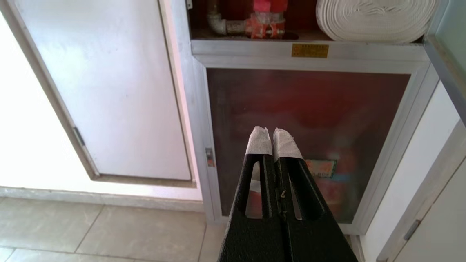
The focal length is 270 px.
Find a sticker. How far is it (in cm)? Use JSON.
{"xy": [304, 50], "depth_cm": 69.3}
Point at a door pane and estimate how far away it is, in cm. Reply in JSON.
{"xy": [333, 107], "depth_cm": 79.3}
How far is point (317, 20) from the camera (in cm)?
69.6
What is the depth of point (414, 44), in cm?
66.9
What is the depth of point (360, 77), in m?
0.727
